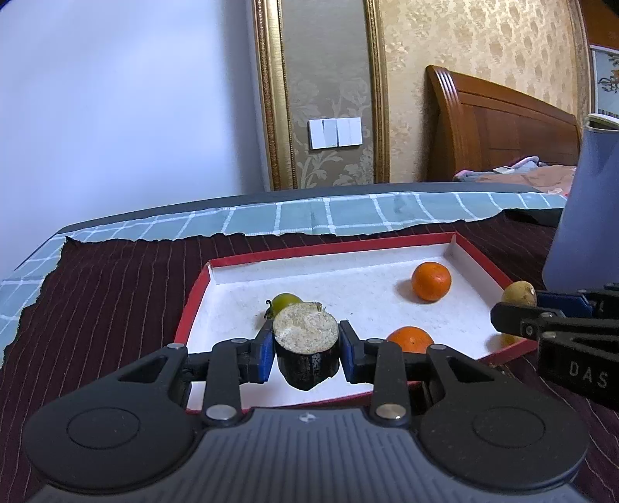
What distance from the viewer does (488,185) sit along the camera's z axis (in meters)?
0.597

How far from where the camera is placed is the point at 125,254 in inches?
16.89

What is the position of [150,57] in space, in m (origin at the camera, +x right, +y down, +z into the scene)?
(-0.466, -0.595, 0.615)

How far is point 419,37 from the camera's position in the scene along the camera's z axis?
796 millimetres

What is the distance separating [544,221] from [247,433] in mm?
607

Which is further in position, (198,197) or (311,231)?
(198,197)

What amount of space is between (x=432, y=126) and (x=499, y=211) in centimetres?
65.9

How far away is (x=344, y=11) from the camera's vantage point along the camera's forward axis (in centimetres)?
64.8

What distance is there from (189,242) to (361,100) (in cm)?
69.6

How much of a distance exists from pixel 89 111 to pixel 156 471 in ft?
3.260

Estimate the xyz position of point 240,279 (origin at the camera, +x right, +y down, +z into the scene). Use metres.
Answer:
(-0.078, 0.025, 0.332)

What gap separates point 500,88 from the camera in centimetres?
95.6

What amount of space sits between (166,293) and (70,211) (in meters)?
0.756

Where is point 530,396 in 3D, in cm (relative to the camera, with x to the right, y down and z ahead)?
(5.9, 3.7, 5.3)

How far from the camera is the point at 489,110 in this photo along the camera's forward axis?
947mm

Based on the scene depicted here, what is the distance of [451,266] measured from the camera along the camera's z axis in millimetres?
334

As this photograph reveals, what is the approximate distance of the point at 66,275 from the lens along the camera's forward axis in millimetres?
376

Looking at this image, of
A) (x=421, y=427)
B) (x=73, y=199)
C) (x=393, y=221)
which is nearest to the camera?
(x=421, y=427)

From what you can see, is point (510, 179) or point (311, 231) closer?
point (311, 231)

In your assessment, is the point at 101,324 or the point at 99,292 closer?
the point at 101,324

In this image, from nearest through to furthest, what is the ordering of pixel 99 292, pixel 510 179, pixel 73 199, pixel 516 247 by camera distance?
1. pixel 99 292
2. pixel 516 247
3. pixel 73 199
4. pixel 510 179

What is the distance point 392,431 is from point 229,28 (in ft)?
3.177

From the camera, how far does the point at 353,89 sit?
783 mm
